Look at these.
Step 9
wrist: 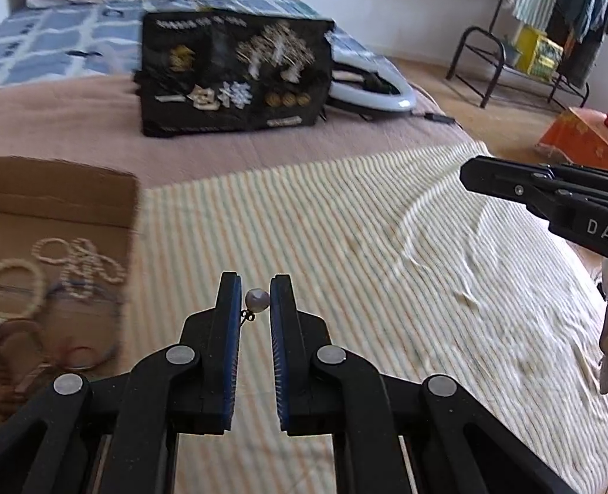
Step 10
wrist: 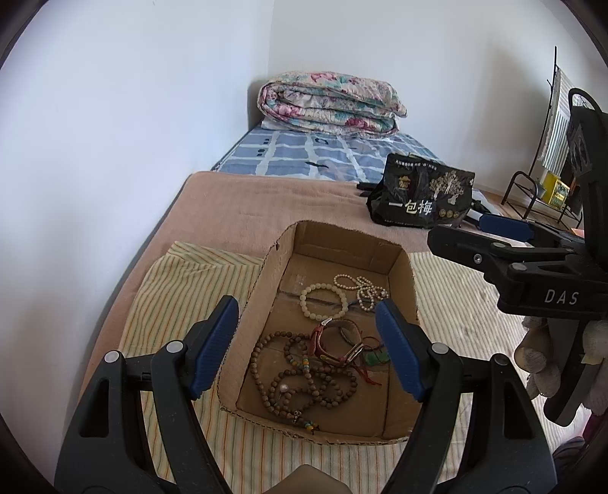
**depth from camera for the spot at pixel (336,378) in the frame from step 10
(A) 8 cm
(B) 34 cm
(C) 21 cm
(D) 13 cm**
C

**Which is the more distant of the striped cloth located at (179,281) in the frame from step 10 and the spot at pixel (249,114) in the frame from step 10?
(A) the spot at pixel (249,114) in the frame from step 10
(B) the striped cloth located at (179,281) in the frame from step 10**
A

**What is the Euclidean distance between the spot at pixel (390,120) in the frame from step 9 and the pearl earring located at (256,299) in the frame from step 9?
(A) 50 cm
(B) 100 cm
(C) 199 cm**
A

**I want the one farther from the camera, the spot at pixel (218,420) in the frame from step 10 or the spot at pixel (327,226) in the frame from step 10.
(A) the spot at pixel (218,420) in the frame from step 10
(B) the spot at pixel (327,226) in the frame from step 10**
B

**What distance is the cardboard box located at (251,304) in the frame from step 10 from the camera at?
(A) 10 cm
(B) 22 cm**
B

